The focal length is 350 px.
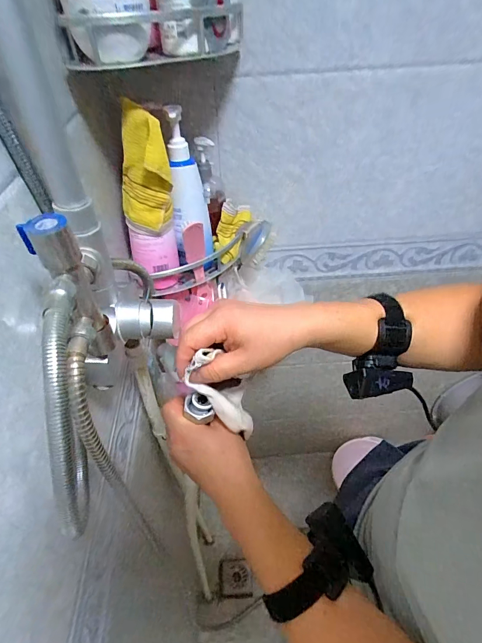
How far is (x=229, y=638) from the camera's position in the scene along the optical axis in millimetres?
933

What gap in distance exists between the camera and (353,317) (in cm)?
34.3

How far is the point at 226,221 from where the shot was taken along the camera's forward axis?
0.618 m

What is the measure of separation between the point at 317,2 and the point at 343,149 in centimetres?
20.0

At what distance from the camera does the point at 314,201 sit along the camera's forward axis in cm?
67.5

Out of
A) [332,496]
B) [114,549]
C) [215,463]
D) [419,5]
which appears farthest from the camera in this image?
[332,496]

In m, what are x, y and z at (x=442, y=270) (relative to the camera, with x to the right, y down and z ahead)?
(0.458, -0.111, 0.814)

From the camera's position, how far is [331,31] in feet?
1.537

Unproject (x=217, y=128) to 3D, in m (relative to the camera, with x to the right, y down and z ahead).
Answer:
(-0.036, -0.295, 0.572)

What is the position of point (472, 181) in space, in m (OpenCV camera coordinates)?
(0.418, -0.246, 0.662)

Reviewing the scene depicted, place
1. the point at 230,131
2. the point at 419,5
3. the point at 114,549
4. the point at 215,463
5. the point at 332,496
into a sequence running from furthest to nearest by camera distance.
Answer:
the point at 332,496, the point at 230,131, the point at 419,5, the point at 114,549, the point at 215,463

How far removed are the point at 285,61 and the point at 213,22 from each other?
138mm

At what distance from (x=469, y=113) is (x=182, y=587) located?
4.283 ft

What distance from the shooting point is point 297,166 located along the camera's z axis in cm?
62.6

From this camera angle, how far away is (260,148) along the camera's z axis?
602mm

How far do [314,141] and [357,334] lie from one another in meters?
0.390

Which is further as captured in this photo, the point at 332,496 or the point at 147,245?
the point at 332,496

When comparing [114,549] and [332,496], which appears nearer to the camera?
[114,549]

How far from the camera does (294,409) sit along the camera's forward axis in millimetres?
1168

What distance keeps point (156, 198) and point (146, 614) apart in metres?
1.106

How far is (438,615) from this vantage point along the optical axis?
9.22 inches

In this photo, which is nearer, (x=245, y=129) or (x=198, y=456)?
(x=198, y=456)

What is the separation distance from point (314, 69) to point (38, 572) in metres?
0.645
